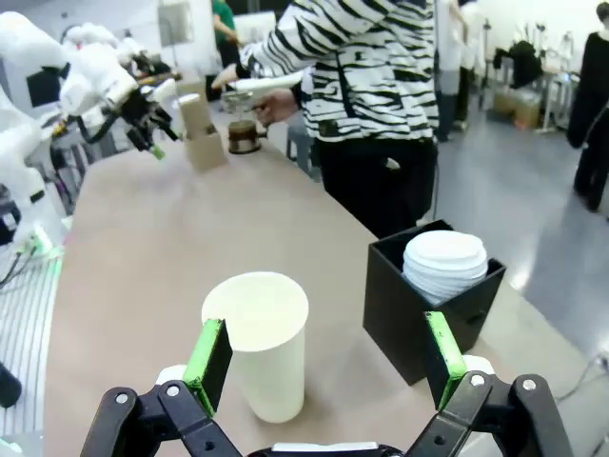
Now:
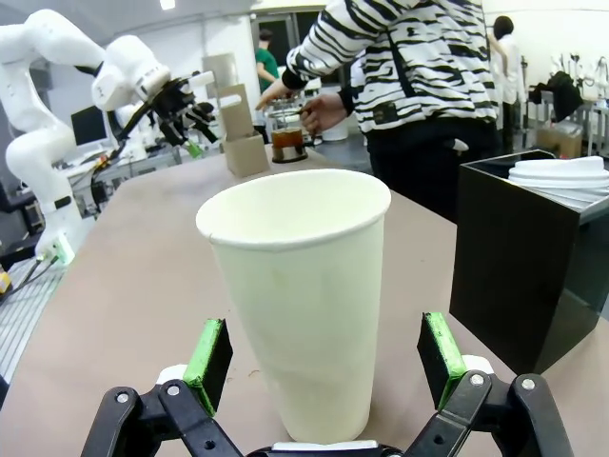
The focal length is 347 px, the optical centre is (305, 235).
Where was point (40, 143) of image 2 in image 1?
[12, 143]
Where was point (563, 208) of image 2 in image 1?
[424, 302]
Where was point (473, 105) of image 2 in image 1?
[409, 128]
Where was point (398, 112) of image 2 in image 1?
[339, 130]
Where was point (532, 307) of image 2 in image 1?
[408, 345]
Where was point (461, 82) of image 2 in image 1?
[400, 106]
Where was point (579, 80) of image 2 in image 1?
[542, 51]
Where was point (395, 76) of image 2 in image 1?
[339, 97]
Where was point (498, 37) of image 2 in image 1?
[461, 4]
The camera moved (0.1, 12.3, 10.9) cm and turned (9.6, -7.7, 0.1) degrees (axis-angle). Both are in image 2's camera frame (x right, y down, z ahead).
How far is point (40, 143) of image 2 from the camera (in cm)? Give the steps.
Same point in image 1: (12, 143)
Lens distortion: too large to triangulate
Depth ≈ 70.8 cm
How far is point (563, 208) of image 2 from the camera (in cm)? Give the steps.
Same point in image 1: (424, 302)
Lens distortion: too large to triangulate
Depth ≈ 15.6 cm
